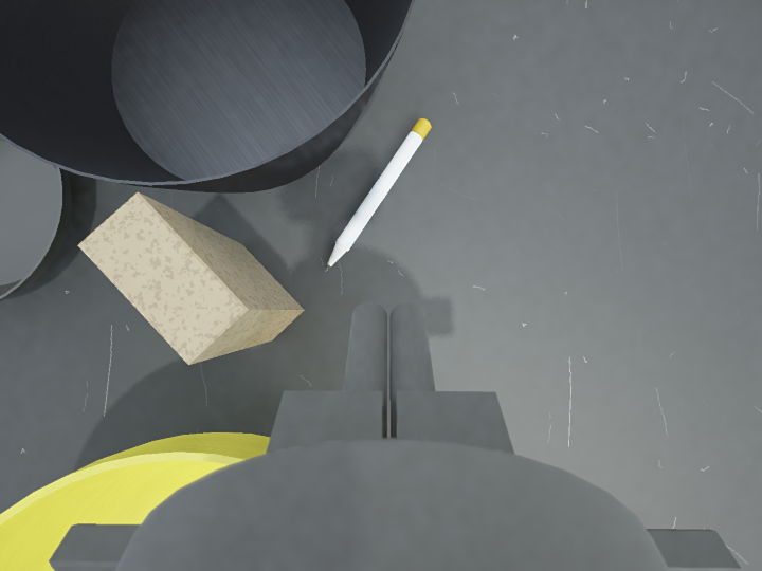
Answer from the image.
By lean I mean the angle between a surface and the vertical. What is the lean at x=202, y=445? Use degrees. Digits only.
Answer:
2
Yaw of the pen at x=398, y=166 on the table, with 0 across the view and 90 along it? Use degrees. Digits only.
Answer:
57
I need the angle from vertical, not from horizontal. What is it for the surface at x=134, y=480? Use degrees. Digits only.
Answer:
32
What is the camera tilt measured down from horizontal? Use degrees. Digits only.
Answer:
86
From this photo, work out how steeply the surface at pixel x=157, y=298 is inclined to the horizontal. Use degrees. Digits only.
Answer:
0
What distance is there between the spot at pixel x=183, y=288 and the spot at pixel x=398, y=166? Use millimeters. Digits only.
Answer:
131
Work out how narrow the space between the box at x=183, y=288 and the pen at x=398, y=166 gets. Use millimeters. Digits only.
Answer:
22
